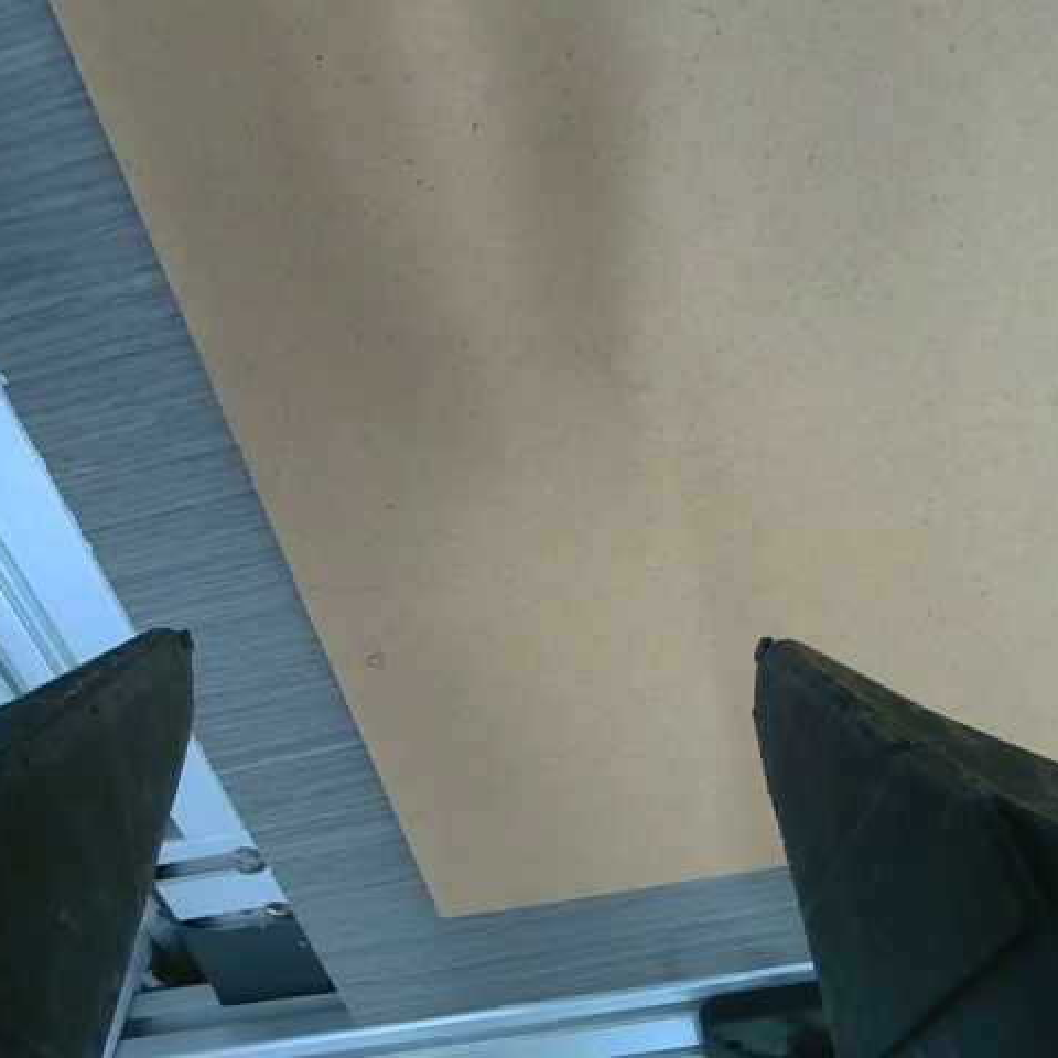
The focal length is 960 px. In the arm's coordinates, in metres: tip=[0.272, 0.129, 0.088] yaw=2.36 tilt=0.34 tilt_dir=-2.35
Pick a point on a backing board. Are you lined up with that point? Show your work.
Backing board: pixel (787, 331)
Spot straight below the gripper: (476, 448)
Gap right in the image: about 0.065 m
Gap up in the image: about 0.027 m
Image right, in the arm's axes = (cos(yaw), sin(yaw)) = (cos(2.36), sin(2.36)) = (-0.710, 0.704)
Image up, in the arm's axes = (-sin(yaw), cos(yaw)) = (-0.704, -0.710)
Move = gap right * image right + gap up * image up = 0.065 * (-0.710, 0.704) + 0.027 * (-0.704, -0.710) = (-0.065, 0.027) m
Goal = tip + move = (0.272, 0.129) + (-0.065, 0.027) = (0.207, 0.156) m
Length of the move = sqrt((-0.065)^2 + 0.027^2) = 0.070 m
Lined up (within 0.02 m)? 0.070 >= 0.02, so no
